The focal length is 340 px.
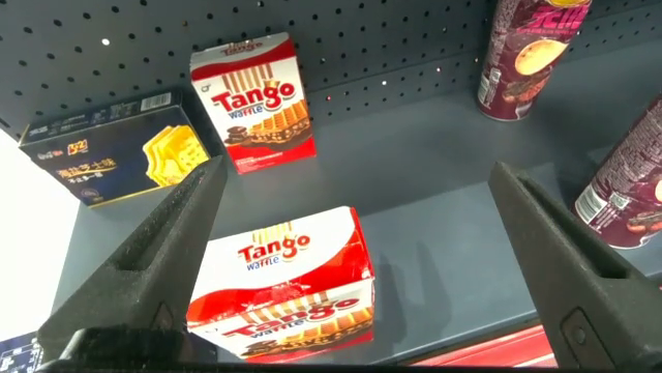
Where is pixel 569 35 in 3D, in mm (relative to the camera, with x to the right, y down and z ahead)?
(240, -155, 336)

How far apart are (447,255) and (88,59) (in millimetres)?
391

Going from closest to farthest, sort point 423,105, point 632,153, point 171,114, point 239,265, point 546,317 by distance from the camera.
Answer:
point 546,317 → point 239,265 → point 632,153 → point 171,114 → point 423,105

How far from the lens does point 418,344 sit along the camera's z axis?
27.7 cm

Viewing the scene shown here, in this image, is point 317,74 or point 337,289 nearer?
point 337,289

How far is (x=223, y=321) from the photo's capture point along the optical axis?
168mm

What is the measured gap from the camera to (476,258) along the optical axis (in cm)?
31.8

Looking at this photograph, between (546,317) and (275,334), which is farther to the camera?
(275,334)

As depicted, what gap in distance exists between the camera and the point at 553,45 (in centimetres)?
34.3

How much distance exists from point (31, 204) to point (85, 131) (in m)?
0.211

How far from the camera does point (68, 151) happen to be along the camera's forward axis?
345 millimetres

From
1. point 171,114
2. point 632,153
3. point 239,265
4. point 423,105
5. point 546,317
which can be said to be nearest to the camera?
point 546,317

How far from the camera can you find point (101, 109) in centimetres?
35.1

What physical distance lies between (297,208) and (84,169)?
0.237m

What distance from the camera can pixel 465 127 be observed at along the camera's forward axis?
42.4cm

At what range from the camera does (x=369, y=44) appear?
0.384 meters

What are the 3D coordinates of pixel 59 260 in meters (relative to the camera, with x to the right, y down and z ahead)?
(-0.319, 0.083, 0.393)

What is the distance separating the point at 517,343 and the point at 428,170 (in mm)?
191

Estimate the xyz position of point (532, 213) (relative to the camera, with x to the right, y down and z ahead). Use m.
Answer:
(0.057, 0.007, 0.096)

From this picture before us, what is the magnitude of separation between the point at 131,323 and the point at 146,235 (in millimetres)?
25

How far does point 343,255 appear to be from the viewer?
0.178 metres

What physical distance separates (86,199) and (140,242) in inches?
15.90
